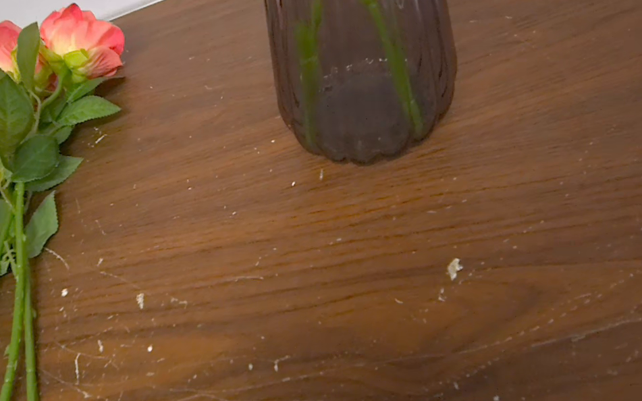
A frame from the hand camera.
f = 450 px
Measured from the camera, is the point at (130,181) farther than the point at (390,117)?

Yes.

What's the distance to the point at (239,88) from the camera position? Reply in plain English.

Its depth is about 35.6 centimeters.

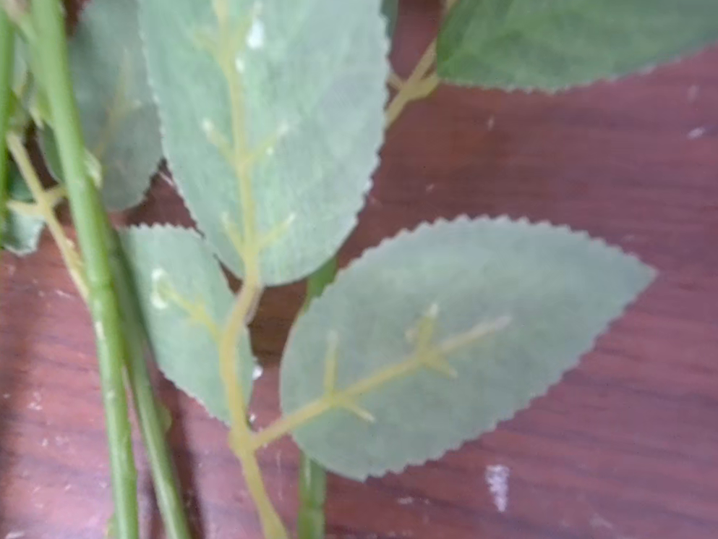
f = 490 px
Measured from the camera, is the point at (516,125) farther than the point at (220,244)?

Yes.

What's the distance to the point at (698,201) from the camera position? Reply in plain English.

Its depth is about 11.6 centimeters.

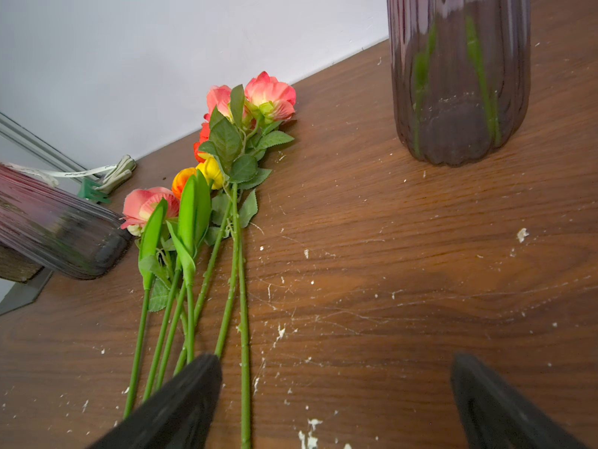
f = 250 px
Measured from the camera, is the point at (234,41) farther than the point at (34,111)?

No.

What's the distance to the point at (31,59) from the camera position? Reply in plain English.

Its depth is about 54.5 centimeters.

